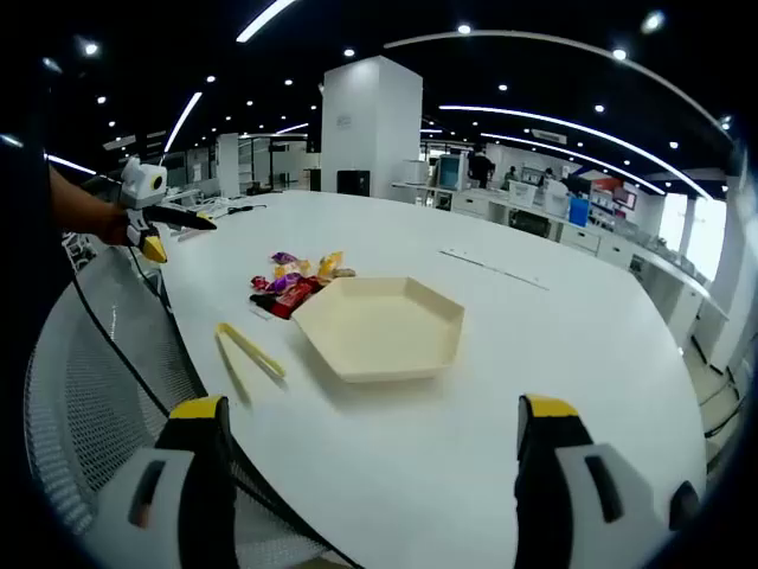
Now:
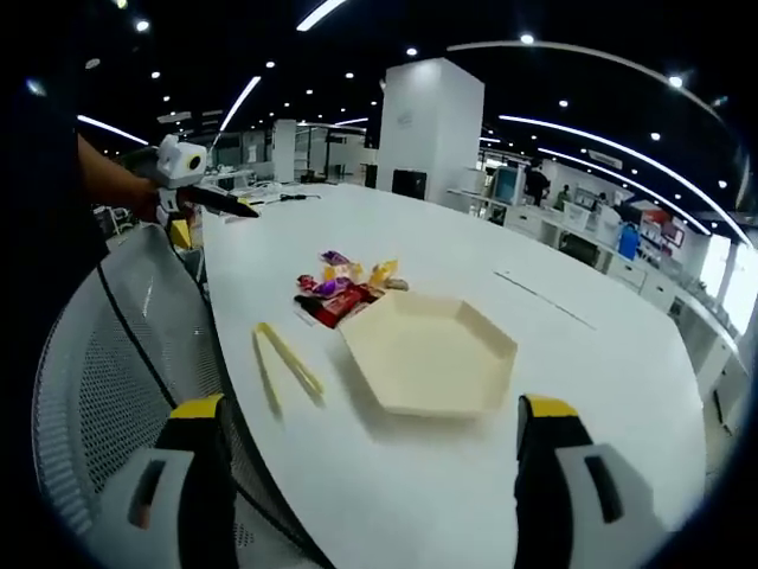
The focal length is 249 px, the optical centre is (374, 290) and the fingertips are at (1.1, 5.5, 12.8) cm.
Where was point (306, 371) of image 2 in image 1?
[268, 360]
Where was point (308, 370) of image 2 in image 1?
[270, 358]
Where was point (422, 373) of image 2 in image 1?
[375, 346]
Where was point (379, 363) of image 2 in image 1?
[334, 342]
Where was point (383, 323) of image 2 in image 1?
[333, 307]
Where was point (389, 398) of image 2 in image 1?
[347, 371]
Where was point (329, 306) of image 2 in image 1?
[282, 300]
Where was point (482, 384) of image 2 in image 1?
[434, 347]
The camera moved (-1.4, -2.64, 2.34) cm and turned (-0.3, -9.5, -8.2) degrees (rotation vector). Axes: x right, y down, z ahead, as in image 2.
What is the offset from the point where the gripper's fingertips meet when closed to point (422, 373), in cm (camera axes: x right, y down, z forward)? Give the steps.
Same point in image 1: (375, 346)
Lens distortion: too large to triangulate
Depth ≈ 26.5 cm
Right of the camera ≈ 5.4 cm
Down from the camera ≈ 9.4 cm
From the fingertips = (right, down, depth) − fingertips = (5.4, 9.4, 26.5) − (1.1, 5.5, 12.8) = (4.3, 3.9, 13.7) cm
Would closing now pinch that exact spot? no
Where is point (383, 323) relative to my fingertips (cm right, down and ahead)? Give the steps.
Same point in image 1: (333, 307)
Lens distortion: small
Without the rotation = (333, 307) rotated by (0.3, 9.5, 8.2) degrees = (373, 302)
Shift in y = 302 − 323 = -21 px
Pixels from centre = 302 − 290 = 12 px
Depth = (focal length × move down − pixels from centre × move ahead) ÷ shift = (249 × (-2.64) − 12 × 2.34) ÷ (-21) = (-657.36 − 28.08) ÷ (-21) = -685.44 ÷ (-21) = 32.6 cm
Right of the camera = (x − centre x) × depth ÷ focal length = (383 − 374) × 32.6 ÷ 249 = 1.2 cm
Down from the camera = (y − centre y) × depth ÷ focal length = (323 − 290) × 32.6 ÷ 249 = 4.3 cm
From the fingertips = (right, down, depth) − fingertips = (1.2, 4.3, 32.6) − (1.1, 5.5, 12.8) = (0.1, -1.2, 19.8) cm
Would closing now pinch that exact spot? no
